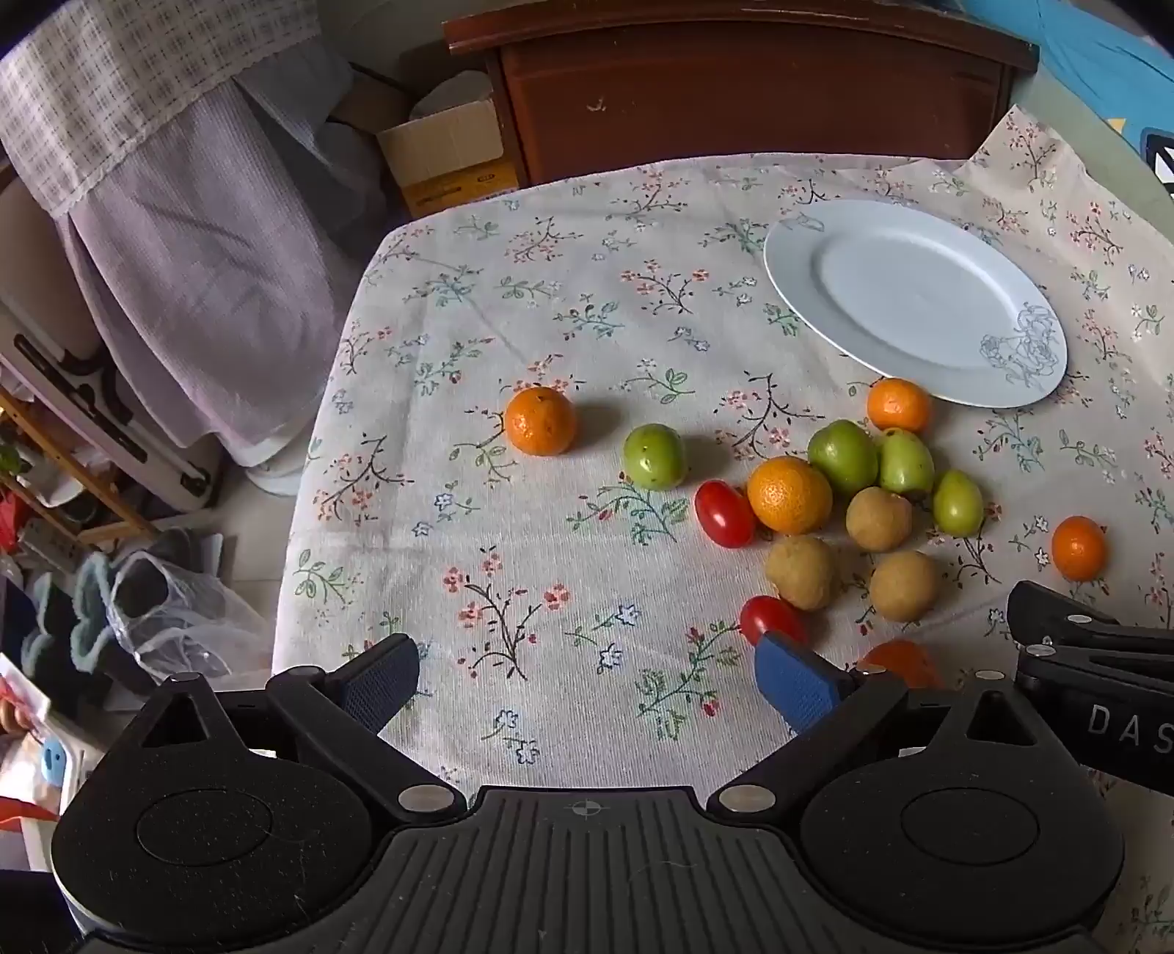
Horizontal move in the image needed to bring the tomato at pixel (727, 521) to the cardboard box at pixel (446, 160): left.
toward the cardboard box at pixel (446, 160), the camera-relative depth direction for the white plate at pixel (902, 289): farther
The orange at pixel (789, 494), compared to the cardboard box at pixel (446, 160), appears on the right side in the image.
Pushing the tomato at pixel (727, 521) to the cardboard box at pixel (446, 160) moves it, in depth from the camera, farther
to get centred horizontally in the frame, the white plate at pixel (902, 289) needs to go left.
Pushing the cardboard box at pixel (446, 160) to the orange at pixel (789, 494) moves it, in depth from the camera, closer
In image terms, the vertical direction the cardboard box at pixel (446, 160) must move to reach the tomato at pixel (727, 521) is down.
